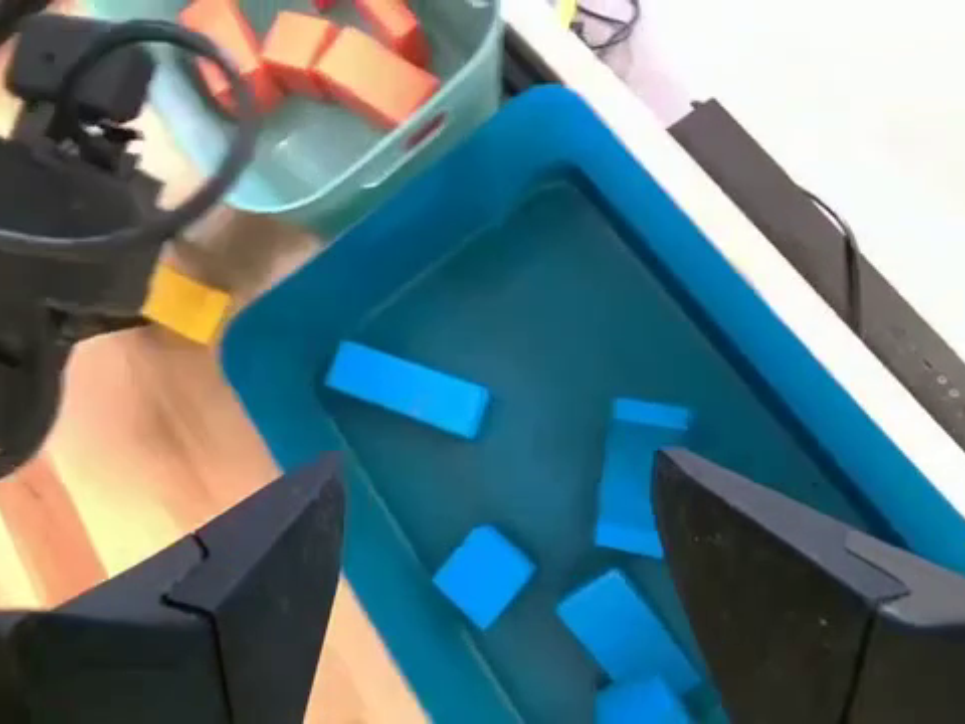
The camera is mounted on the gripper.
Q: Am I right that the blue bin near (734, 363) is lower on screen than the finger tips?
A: no
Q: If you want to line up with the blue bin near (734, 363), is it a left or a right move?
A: right
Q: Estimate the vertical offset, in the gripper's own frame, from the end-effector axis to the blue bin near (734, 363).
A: 4.5cm down
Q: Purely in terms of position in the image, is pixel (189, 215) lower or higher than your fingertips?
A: higher
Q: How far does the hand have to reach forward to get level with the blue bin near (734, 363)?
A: 17.5cm
